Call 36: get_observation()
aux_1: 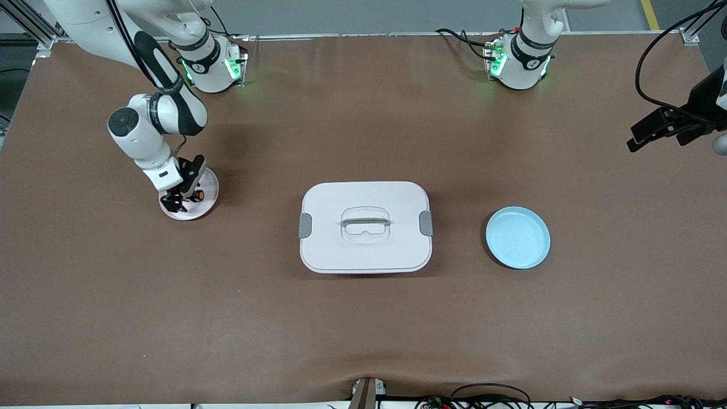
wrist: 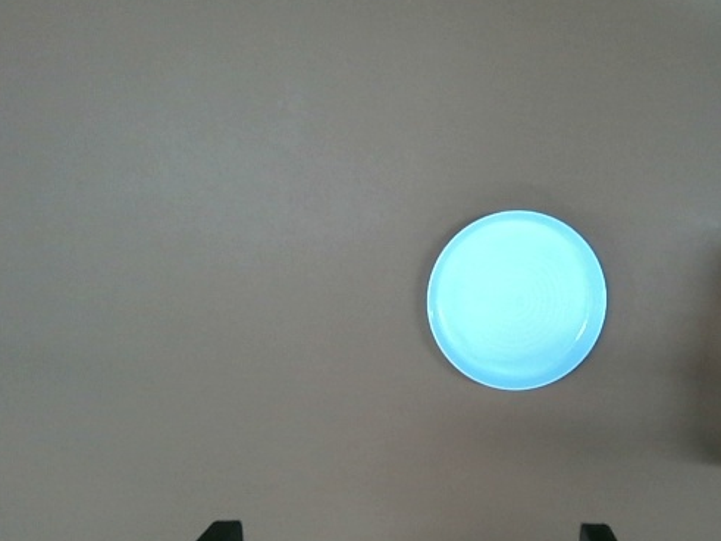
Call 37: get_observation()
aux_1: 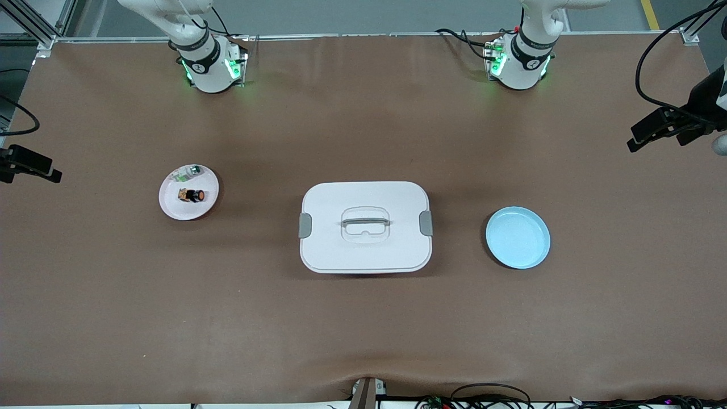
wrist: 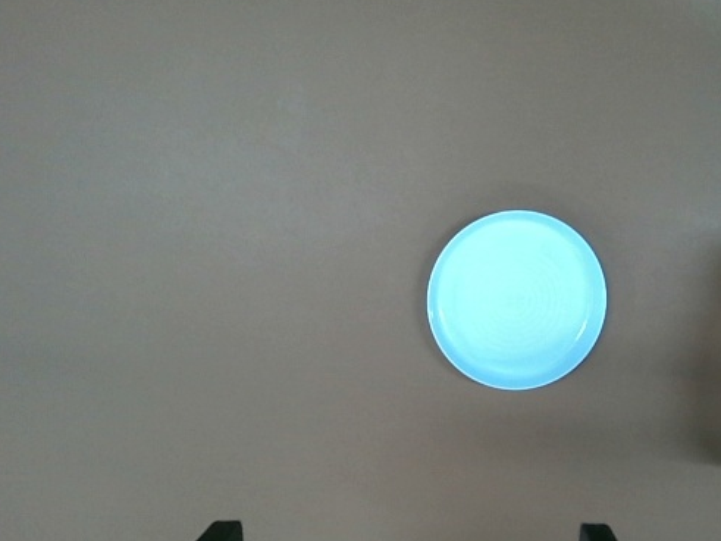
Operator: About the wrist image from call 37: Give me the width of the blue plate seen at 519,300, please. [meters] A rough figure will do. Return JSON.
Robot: {"value_m": 0.19}
